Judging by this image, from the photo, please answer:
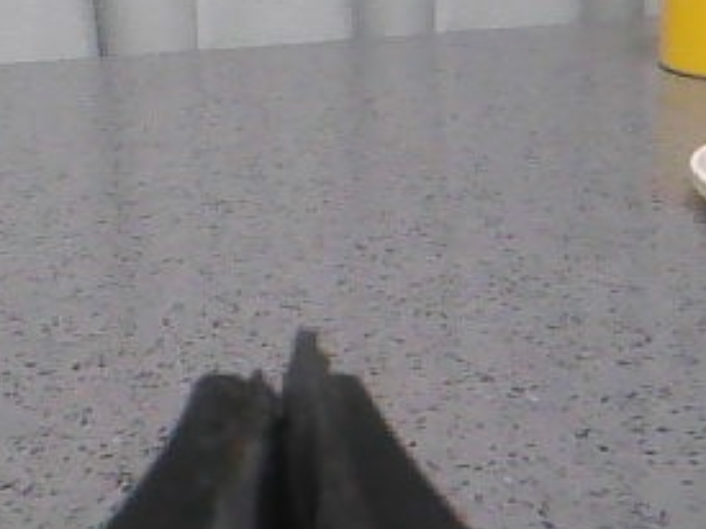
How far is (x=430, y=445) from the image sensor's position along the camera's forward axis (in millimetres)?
311

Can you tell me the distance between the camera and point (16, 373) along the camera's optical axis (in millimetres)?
356

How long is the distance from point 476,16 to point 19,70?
258 millimetres

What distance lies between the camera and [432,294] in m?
0.390

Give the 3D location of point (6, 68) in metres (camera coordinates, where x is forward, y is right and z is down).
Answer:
(0.691, -0.194, -0.110)

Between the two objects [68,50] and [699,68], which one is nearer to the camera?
[699,68]

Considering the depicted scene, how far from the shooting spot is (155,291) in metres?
0.402

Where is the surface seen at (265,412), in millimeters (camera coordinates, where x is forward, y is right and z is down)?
(113, -8, 13)

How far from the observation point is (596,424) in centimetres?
31.7

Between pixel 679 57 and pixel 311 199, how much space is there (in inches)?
8.88

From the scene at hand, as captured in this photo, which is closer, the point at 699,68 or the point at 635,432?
the point at 635,432

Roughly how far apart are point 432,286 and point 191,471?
29.8 cm

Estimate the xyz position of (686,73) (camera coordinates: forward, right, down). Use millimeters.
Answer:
(602, 158, -91)

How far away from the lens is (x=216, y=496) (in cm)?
9.5

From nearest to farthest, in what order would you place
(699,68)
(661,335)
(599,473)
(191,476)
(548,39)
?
(191,476), (599,473), (661,335), (699,68), (548,39)

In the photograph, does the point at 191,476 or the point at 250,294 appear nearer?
the point at 191,476

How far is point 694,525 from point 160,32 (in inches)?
19.54

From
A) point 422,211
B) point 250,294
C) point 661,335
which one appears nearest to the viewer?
point 661,335

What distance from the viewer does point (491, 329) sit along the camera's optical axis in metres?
0.366

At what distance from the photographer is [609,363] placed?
34.5 centimetres

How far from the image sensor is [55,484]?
0.994 ft

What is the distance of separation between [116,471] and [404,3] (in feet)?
1.506

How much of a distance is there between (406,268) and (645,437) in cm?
11.8
